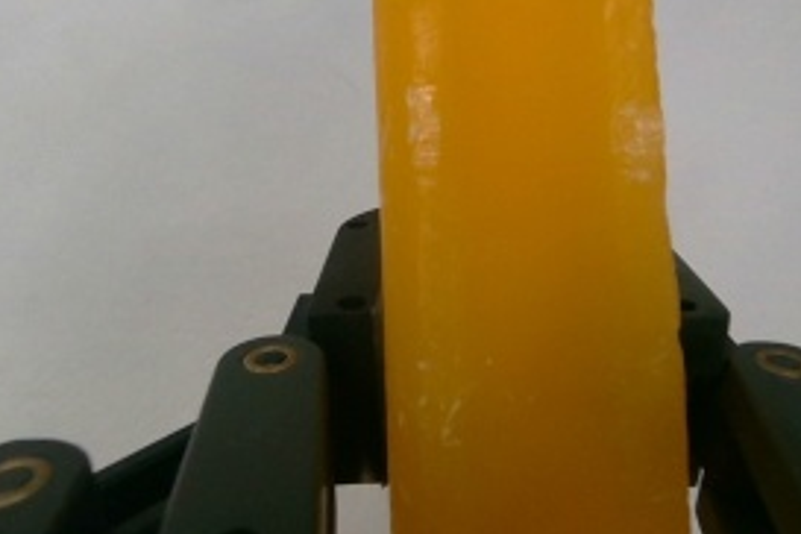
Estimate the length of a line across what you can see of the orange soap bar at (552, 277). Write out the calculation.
Actual size ~ 3.4 cm
Edges: (386, 283), (673, 273)
Apparent size = sqrt((673 - 386)**2 + (283 - 273)**2) = 287 px
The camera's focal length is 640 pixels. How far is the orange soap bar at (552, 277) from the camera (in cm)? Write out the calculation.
Distance from the camera = focal length * actual size / apparent size = 640 * 3.4 / 287 = 7.6 cm
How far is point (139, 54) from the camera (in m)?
0.206
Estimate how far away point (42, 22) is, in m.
0.206
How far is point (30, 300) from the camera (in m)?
0.184
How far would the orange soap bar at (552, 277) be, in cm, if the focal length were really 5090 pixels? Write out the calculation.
Distance from the camera = focal length * actual size / apparent size = 5090 * 3.4 / 287 = 60.3 cm
